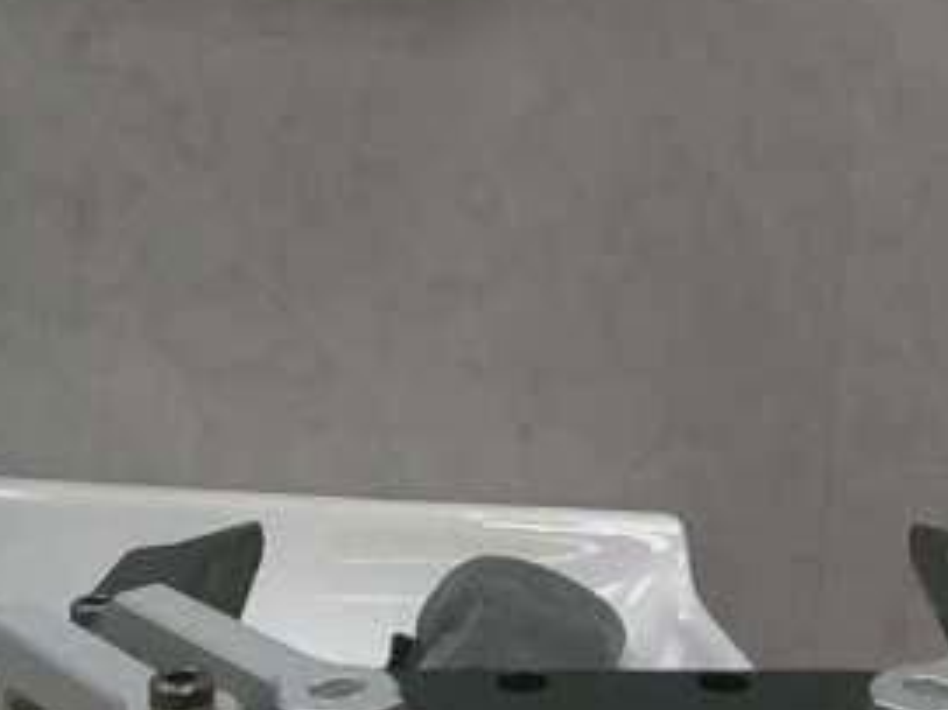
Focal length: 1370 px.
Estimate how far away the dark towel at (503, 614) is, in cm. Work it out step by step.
Real span ≈ 8.3 cm
Opposite edges: (416, 616), (616, 612)
Apparent span = √((616 − 416)² + (616 − 612)²) = 200 px
Depth = focal length × real span / apparent span = 1370 × 8.3 / 200 = 56.9 cm
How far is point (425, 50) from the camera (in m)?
0.68
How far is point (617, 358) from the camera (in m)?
0.69
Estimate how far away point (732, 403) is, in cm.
69.8
